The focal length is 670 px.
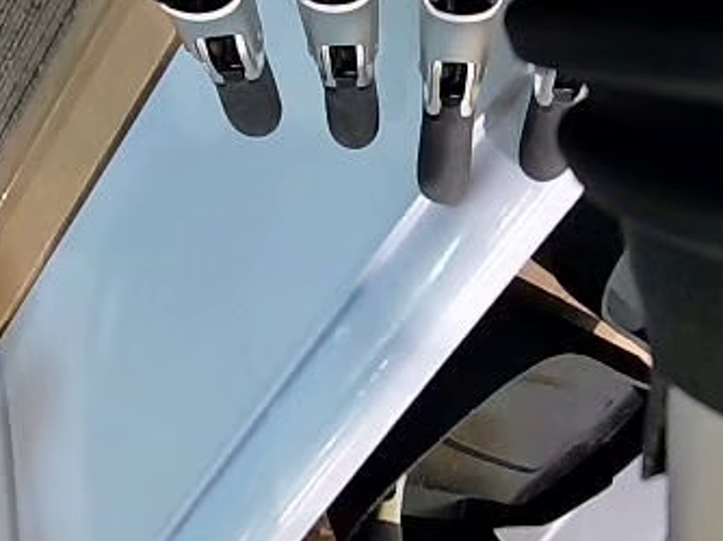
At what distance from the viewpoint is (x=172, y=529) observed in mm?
236

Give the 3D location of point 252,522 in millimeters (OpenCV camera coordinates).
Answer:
(-33, 76, 206)

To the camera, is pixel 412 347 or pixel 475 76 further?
pixel 412 347

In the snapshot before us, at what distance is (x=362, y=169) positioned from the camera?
0.227 metres

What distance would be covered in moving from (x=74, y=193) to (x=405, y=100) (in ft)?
1.199

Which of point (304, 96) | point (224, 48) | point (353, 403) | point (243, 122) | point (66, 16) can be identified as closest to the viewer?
point (224, 48)

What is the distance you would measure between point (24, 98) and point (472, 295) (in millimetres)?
615

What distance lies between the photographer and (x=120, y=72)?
52.0 centimetres

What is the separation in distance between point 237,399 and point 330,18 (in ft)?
0.470

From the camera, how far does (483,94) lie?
190 millimetres

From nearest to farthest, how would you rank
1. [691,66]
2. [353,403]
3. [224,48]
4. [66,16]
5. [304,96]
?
[691,66] < [224,48] < [353,403] < [304,96] < [66,16]

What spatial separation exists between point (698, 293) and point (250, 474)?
176mm

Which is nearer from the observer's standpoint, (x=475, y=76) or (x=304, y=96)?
(x=475, y=76)

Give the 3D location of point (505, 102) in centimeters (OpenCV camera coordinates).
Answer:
(4.0, -4.6, 18.6)

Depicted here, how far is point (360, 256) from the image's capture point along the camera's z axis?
0.211 metres

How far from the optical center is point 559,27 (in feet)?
0.199

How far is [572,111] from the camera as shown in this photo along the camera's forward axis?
7.2 cm

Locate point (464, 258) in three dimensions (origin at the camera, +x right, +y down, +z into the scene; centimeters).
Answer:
(2.9, -0.3, 18.7)

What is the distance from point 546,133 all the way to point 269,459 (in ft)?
0.416

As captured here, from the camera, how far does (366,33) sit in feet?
0.475

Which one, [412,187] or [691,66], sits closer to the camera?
[691,66]

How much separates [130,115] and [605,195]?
469 mm

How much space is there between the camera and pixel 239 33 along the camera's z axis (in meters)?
0.136
